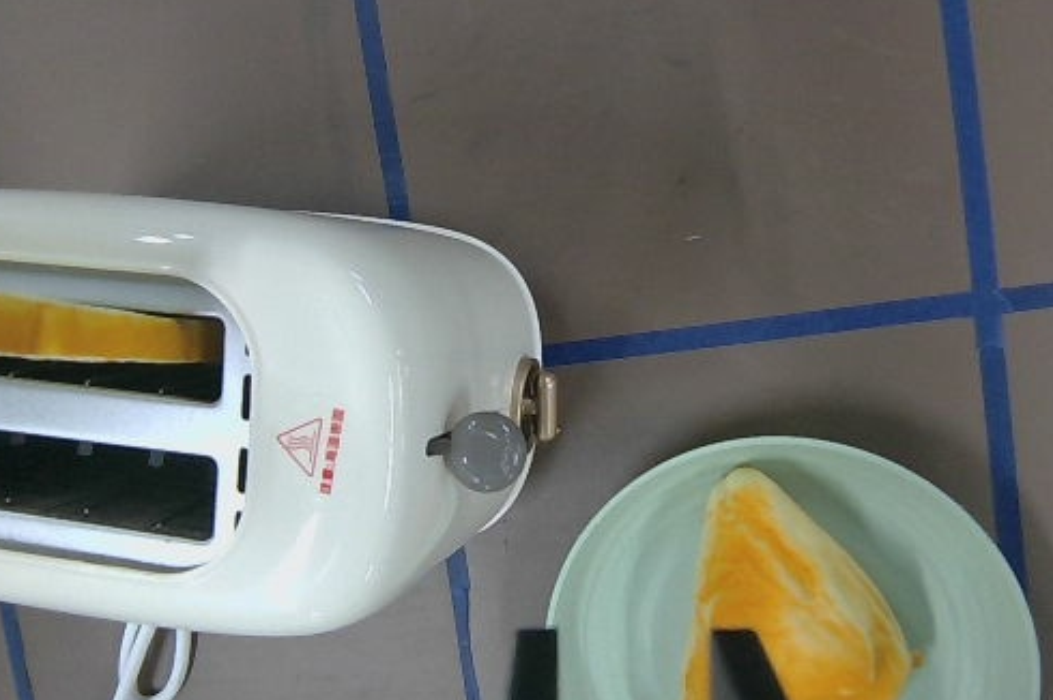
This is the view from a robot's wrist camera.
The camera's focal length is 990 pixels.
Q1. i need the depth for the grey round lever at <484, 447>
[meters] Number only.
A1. 0.290

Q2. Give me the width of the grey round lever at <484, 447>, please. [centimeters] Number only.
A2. 2.3

